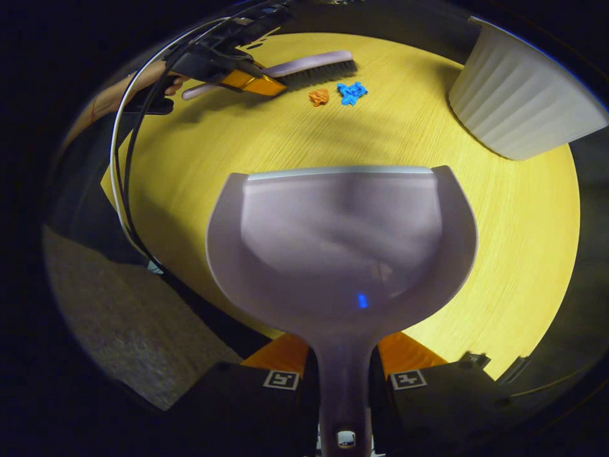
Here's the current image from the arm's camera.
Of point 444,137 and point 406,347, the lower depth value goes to point 406,347.
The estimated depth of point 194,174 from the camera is 26.5 centimetres.
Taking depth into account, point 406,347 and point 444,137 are 26.9 centimetres apart.
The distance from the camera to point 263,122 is 25.0 centimetres.
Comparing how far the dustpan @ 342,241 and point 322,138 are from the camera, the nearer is the dustpan @ 342,241.
